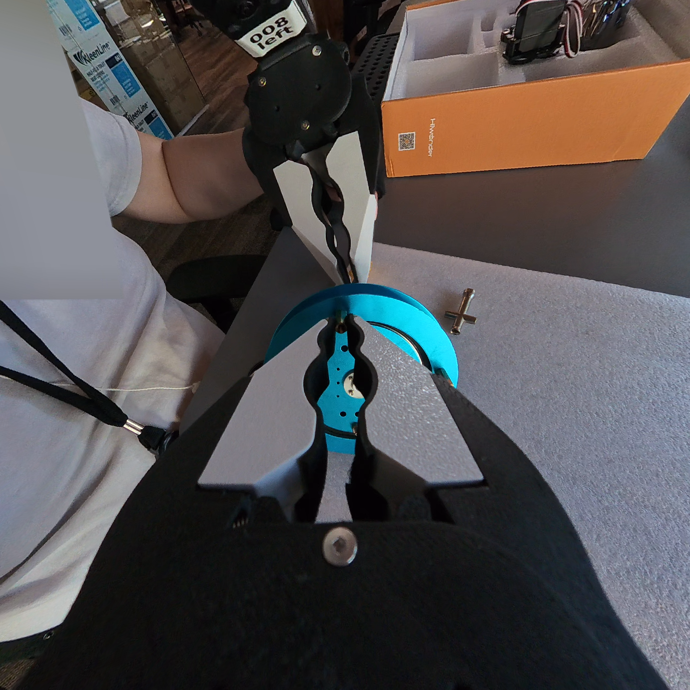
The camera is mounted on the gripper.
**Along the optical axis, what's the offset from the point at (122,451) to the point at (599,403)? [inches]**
-1.5

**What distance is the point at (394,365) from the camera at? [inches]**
4.0

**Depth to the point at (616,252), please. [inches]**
10.5

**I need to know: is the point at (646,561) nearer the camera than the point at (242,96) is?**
yes

